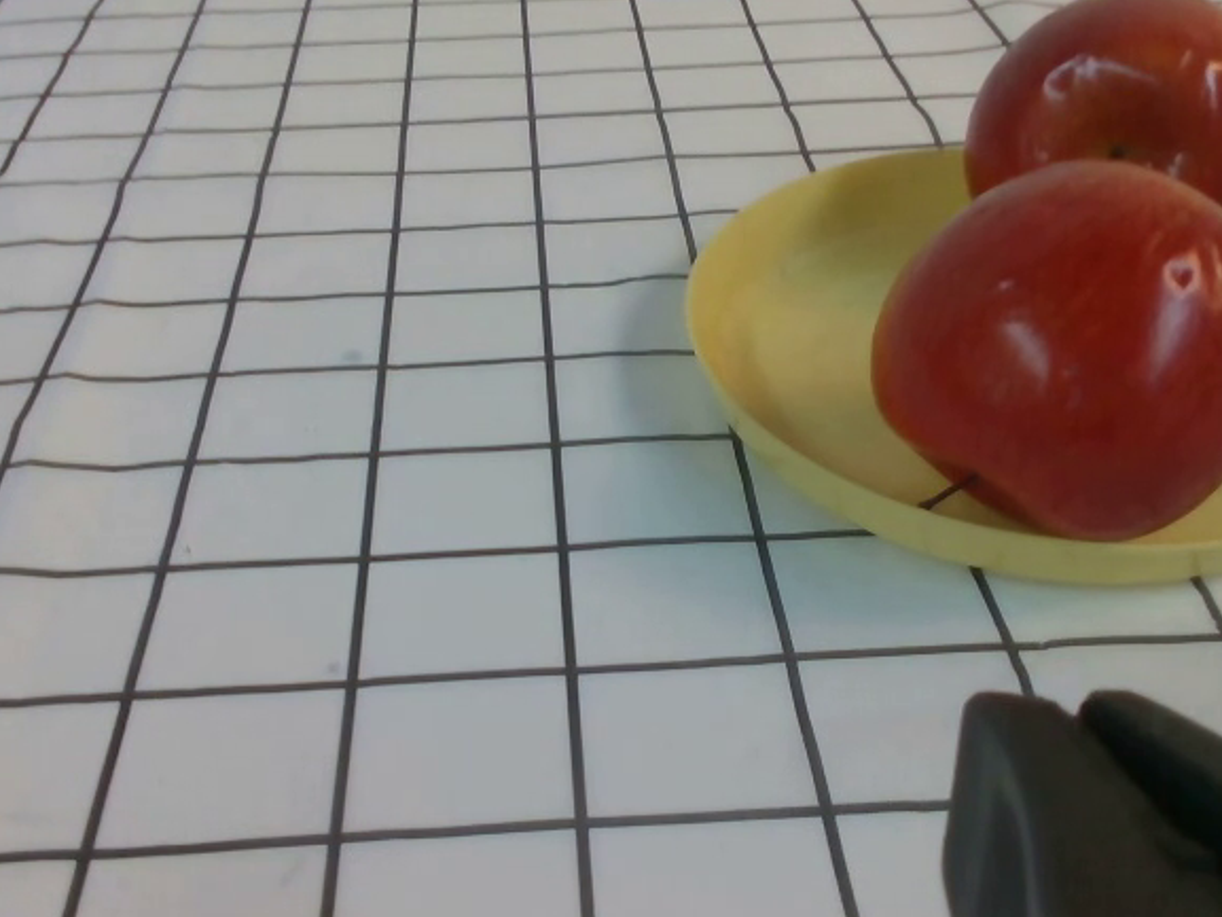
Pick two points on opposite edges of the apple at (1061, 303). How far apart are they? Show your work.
Actual span ≈ 7.6 cm
Edge pixels: (1061, 164), (1061, 534)
Span in the image = 534 - 164 = 370 px
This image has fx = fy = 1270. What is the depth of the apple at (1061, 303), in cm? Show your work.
Distance = focal length * actual span / span in the image = 1270 * 7.6 / 370 = 26.1 cm
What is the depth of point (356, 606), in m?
0.288
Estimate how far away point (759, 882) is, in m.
0.234
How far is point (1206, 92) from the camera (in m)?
0.308
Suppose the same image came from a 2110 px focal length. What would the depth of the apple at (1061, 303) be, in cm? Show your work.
Distance = focal length * actual span / span in the image = 2110 * 7.6 / 370 = 43.3 cm
